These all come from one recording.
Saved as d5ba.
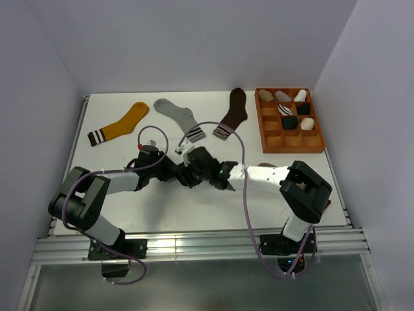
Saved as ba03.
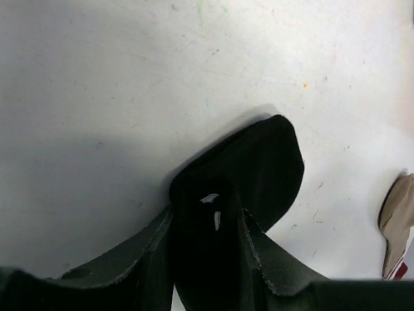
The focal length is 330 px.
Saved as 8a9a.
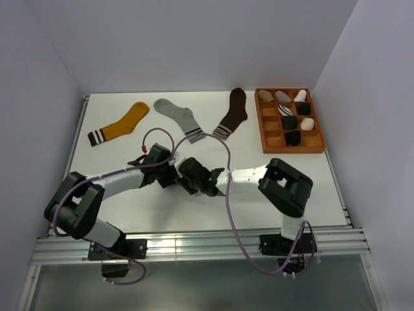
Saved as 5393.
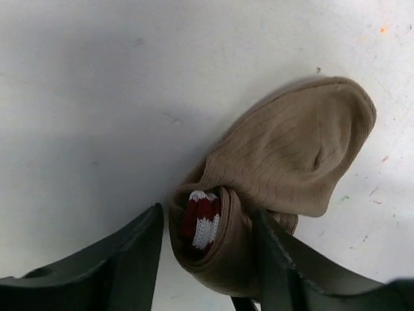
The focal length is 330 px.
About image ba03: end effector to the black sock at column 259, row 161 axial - 30 mm
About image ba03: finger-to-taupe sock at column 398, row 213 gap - 370 mm
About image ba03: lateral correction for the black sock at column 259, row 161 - right
